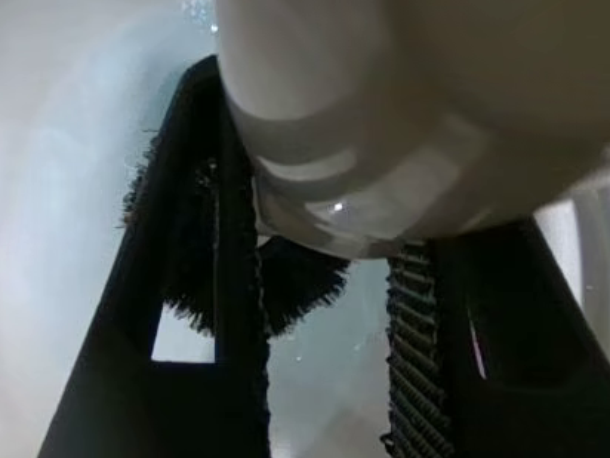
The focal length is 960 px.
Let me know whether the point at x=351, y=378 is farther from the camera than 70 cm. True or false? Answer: false
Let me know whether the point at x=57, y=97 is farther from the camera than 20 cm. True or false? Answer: true
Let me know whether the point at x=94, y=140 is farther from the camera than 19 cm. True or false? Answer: true
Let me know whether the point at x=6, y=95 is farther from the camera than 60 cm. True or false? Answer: false
